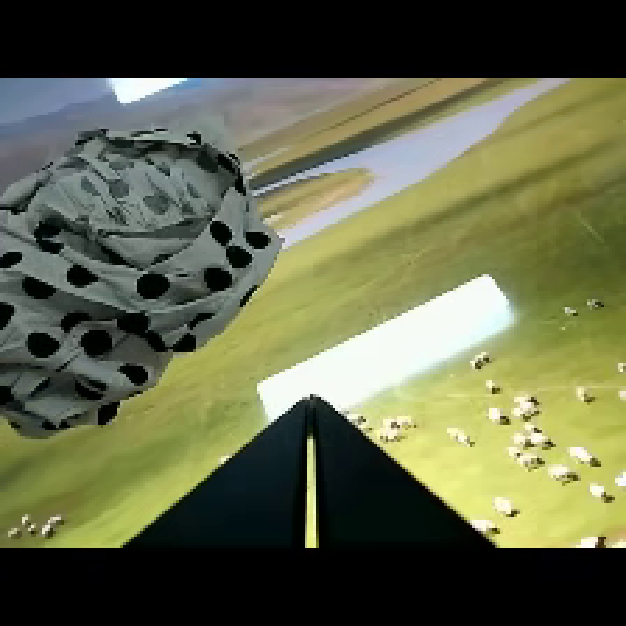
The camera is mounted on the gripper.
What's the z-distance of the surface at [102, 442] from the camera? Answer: 61.2 cm
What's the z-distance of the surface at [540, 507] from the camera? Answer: 53.8 cm
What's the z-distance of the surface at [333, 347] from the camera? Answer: 63.6 cm
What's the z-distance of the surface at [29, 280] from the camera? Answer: 60.7 cm
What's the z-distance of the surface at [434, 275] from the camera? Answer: 66.2 cm
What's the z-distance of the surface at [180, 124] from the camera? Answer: 78.6 cm
